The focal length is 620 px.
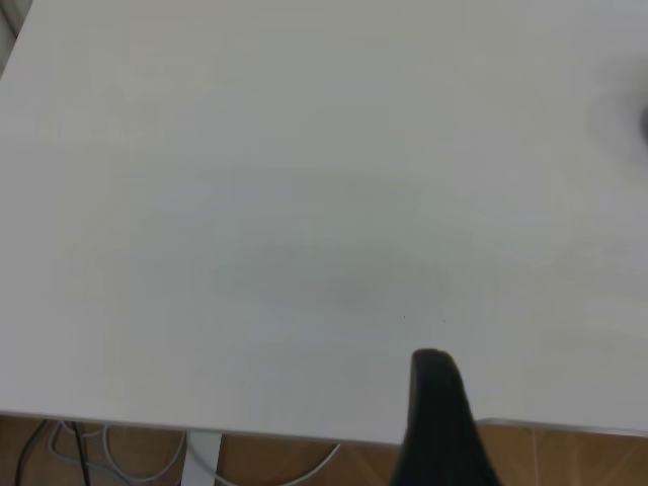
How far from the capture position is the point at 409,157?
56.2cm

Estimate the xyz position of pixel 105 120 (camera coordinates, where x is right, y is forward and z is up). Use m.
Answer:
(-0.204, 0.566, 0.117)

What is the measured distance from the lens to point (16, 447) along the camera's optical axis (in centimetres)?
135.8

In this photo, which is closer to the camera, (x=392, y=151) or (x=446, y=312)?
(x=446, y=312)

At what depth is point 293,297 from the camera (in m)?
0.500

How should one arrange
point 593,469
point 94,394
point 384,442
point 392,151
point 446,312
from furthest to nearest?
1. point 593,469
2. point 392,151
3. point 446,312
4. point 94,394
5. point 384,442

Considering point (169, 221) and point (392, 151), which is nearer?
point (169, 221)

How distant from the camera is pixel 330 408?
464mm

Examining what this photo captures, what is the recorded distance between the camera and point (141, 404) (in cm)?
46.0

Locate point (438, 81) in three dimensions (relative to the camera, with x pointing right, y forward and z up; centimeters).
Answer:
(10.4, 60.1, 16.3)

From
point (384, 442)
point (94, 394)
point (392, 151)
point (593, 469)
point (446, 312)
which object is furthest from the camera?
point (593, 469)

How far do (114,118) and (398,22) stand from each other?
0.294 metres

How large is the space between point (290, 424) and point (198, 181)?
0.224 m

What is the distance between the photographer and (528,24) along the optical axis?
0.637 meters

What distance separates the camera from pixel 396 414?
0.325ft

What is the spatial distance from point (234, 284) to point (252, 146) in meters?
0.135

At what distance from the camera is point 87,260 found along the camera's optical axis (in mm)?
507

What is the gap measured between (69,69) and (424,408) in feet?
1.921

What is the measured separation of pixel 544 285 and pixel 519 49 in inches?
10.00

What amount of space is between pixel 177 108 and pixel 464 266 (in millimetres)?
296

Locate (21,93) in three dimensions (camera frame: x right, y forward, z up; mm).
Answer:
(-284, 575, 144)

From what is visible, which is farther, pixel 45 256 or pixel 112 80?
pixel 112 80

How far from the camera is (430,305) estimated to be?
0.502m
